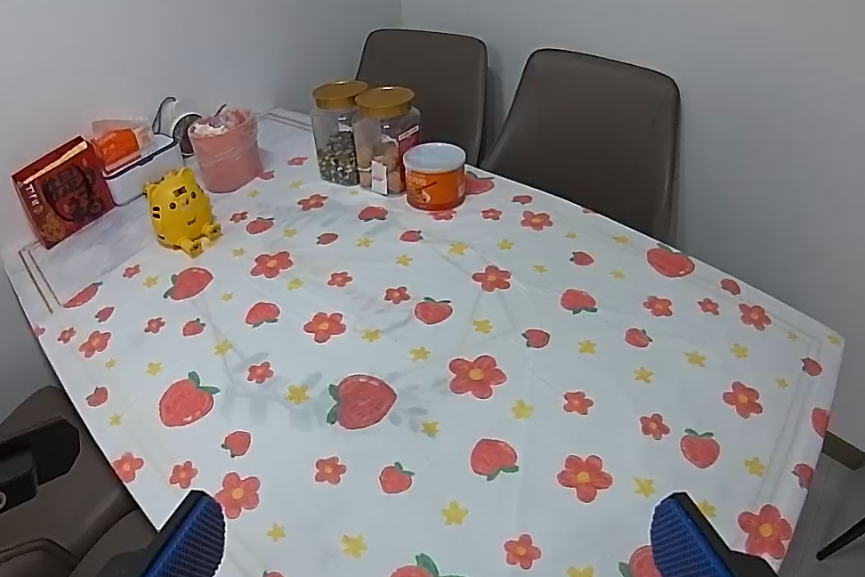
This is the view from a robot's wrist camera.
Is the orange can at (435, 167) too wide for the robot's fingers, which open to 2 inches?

yes

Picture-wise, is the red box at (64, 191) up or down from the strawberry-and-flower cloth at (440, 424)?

up

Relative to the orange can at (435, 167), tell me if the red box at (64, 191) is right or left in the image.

left

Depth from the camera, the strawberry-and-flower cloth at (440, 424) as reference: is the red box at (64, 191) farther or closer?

farther

